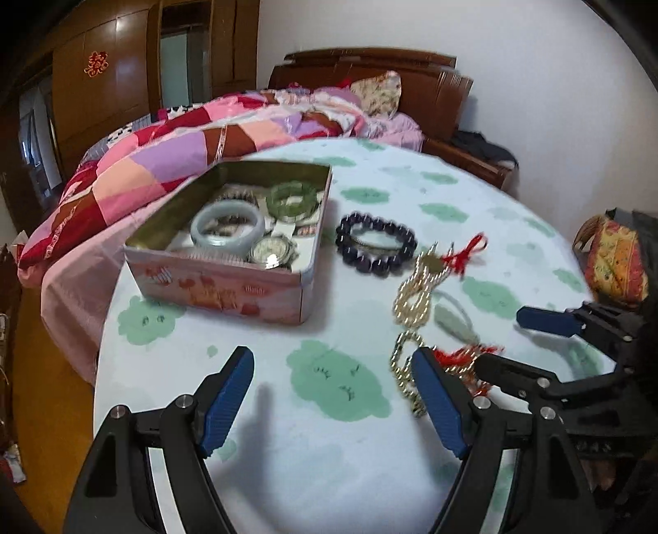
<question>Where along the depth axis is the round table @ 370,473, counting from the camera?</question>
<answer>10.1 centimetres.</answer>
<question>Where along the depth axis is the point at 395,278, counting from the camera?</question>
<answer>21.4 centimetres.</answer>
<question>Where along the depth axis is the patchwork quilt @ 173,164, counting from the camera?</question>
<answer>59.1 centimetres.</answer>
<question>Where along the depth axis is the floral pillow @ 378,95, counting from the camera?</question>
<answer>125.1 centimetres.</answer>
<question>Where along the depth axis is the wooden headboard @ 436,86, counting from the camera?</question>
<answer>111.2 centimetres.</answer>
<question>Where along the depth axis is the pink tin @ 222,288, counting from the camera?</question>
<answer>15.3 centimetres.</answer>
